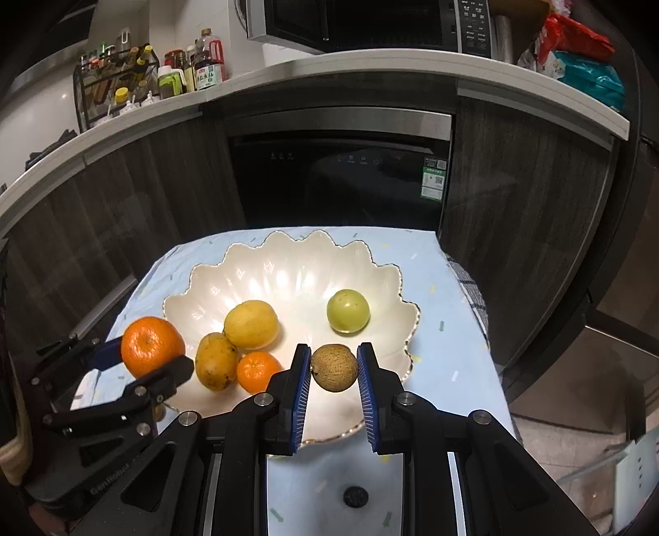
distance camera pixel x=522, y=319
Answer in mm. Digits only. 495
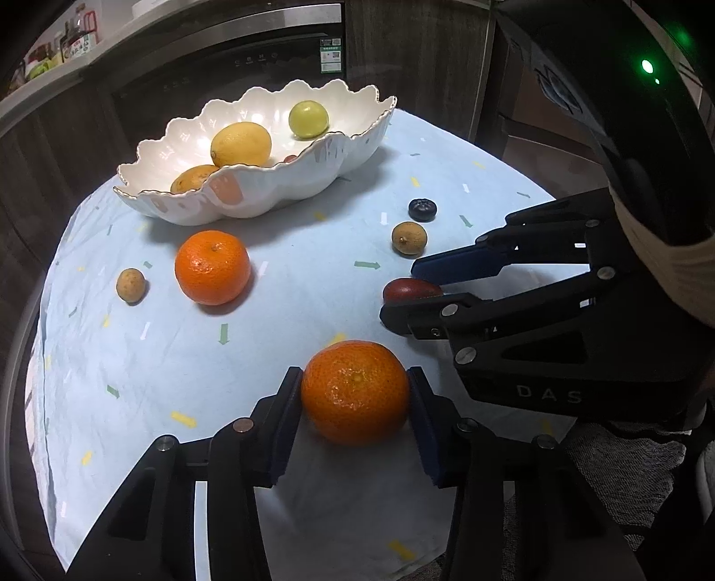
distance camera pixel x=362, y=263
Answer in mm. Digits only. 174
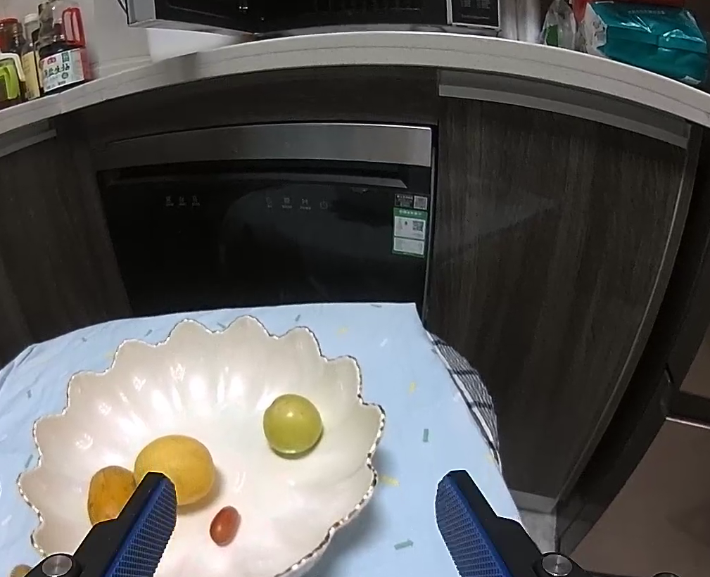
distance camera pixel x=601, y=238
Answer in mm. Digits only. 482
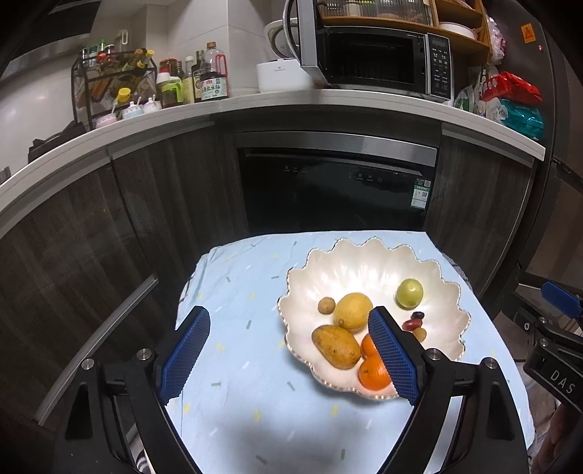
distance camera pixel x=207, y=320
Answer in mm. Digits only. 106
